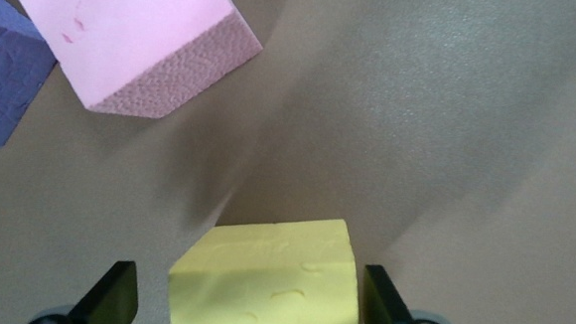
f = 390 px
Which is the closer one to the gripper tips, the purple block at pixel x=4, y=61 or the pink block at pixel x=140, y=26? Answer: pink block
distance from fingertips to the pale yellow-green block at pixel x=264, y=294? In inches, please. Just the number. Answer: 1.7
